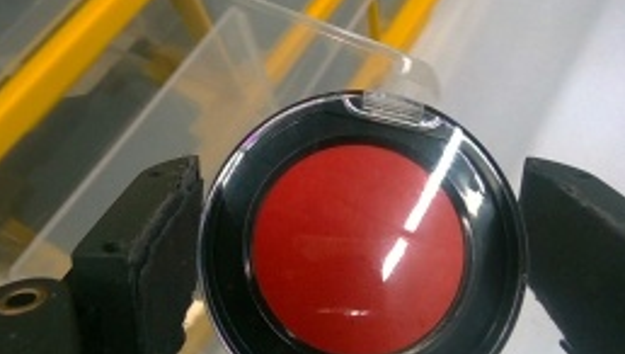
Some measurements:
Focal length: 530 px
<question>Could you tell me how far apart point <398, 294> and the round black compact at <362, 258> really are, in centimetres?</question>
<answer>0.8</answer>
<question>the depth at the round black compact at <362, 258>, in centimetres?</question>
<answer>8.3</answer>
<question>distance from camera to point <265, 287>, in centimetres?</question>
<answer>8.3</answer>
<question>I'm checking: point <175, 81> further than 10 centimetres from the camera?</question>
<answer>yes</answer>
